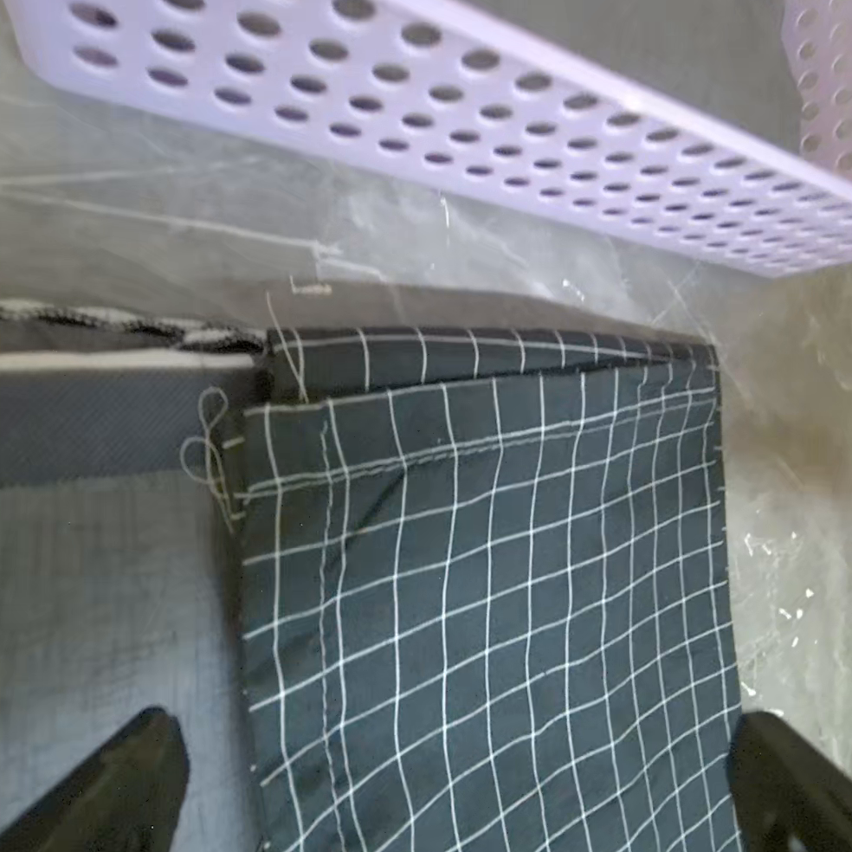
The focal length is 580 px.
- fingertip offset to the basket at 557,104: 27 millimetres to the right, 87 millimetres up, 98 millimetres forward
